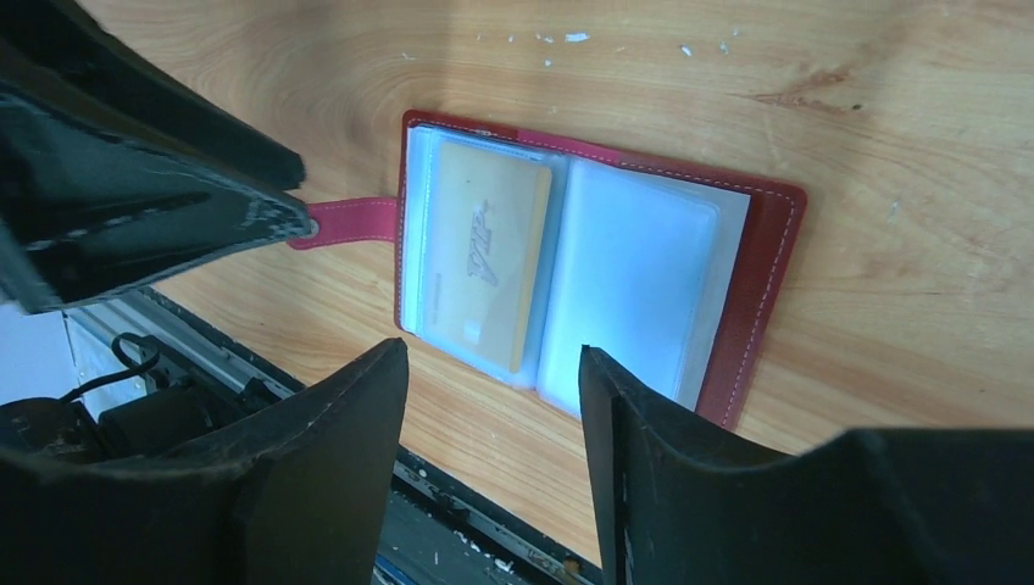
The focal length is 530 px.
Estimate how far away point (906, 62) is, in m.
0.13
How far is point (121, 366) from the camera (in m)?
0.51
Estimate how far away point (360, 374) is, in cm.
11.3
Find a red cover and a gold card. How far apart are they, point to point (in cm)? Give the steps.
Red cover: pixel (777, 198), depth ~ 15.2 cm
Gold card: pixel (489, 195), depth ~ 20.2 cm
Difference in the image plane ~ 8.6 cm
Depth difference = 20.2 - 15.2 = 5.0 cm
Total distance = sqrt(difference in the image plane**2 + depth difference**2) = sqrt(8.6**2 + 5.0**2) = 9.9 cm
